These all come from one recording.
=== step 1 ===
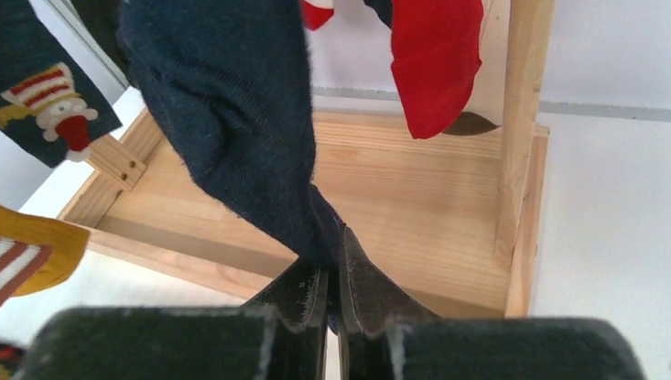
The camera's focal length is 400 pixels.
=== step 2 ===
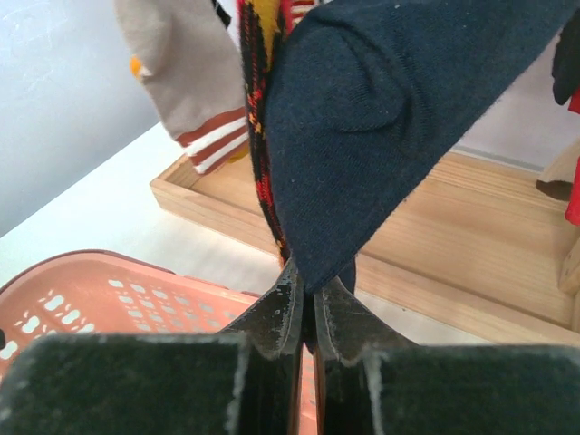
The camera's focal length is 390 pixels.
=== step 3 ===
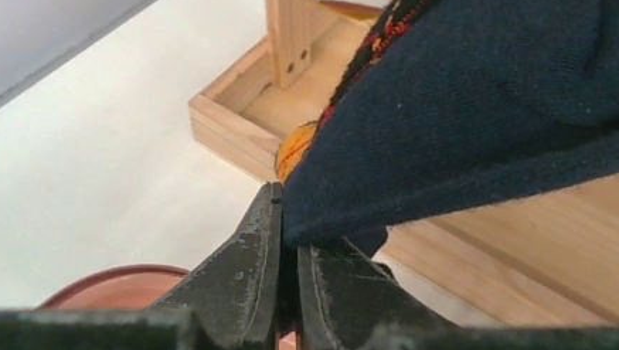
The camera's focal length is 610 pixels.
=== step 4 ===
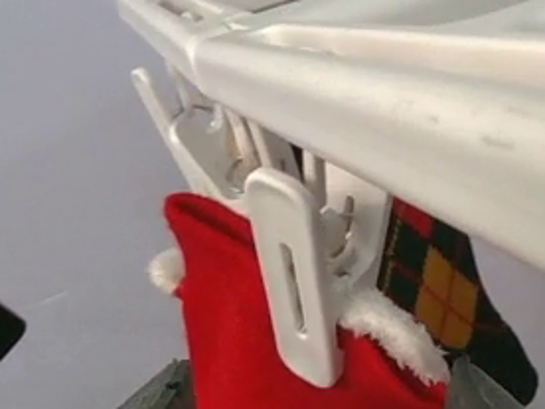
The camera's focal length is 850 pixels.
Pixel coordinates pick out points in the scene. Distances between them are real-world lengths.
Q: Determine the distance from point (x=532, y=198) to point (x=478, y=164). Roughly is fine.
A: About 0.01 m.
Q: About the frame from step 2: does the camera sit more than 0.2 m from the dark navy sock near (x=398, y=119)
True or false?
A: false
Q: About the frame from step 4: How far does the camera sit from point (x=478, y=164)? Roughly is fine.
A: About 0.10 m from the camera.
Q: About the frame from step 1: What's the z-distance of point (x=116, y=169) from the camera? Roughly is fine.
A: About 0.56 m.
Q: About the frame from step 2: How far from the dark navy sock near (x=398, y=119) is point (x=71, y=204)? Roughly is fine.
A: Estimated: 0.66 m.
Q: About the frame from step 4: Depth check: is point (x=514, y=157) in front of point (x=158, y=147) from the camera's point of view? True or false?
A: true
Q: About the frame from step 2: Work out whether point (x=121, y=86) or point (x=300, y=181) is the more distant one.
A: I'd go with point (x=121, y=86).
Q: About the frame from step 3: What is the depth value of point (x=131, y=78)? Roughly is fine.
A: It's roughly 0.61 m from the lens.
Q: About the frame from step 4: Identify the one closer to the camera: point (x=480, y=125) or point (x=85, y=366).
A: It's point (x=480, y=125).
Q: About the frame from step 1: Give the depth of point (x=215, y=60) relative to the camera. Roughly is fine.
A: 0.08 m, roughly.
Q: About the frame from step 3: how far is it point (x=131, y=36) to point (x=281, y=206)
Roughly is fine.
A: About 0.58 m.
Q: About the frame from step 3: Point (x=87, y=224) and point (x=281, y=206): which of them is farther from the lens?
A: Point (x=87, y=224), by depth.
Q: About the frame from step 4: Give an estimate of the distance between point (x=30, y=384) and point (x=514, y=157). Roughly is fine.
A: Estimated: 0.63 m.
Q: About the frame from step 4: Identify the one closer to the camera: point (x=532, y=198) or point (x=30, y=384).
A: Point (x=532, y=198) is closer.
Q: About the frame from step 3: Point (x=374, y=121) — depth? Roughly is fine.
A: Approximately 0.11 m.
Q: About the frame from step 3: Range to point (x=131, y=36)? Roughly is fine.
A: Estimated at 0.65 m.
